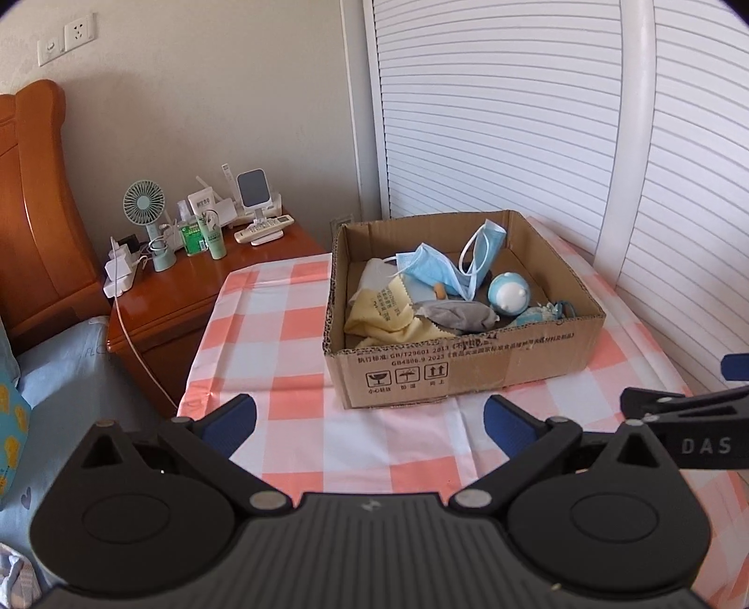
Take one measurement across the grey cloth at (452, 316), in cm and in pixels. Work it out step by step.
Physical size ≈ 8.3 cm
Endpoints: (415, 313), (498, 320)
Size in the image = √((498 − 415)² + (320 − 313)²) = 83 px
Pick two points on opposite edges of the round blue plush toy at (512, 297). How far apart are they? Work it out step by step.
Physical size ≈ 4.7 cm
Endpoints: (493, 278), (525, 310)
Size in the image = √((525 − 493)² + (310 − 278)²) = 45 px
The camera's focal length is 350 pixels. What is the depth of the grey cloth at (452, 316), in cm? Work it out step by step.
Depth = focal length × physical size / size in the image = 350 × 8.3 / 83 = 35.0 cm
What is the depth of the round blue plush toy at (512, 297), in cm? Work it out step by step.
Depth = focal length × physical size / size in the image = 350 × 4.7 / 45 = 36.6 cm
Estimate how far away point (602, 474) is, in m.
0.05
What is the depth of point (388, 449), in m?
0.28
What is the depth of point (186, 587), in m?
0.03
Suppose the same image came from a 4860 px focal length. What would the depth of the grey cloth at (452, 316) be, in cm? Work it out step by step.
Depth = focal length × physical size / size in the image = 4860 × 8.3 / 83 = 486.0 cm
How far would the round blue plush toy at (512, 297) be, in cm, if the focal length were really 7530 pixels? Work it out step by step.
Depth = focal length × physical size / size in the image = 7530 × 4.7 / 45 = 786.5 cm
